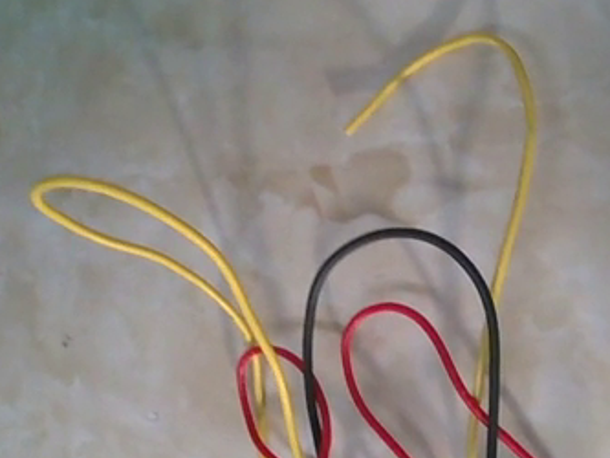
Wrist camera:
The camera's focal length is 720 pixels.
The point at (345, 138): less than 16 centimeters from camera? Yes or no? No.
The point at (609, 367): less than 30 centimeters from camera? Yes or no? Yes.
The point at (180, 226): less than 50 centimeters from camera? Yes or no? Yes.
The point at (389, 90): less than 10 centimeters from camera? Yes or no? No.
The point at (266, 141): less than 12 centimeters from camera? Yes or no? No.
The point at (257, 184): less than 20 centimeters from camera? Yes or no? No.
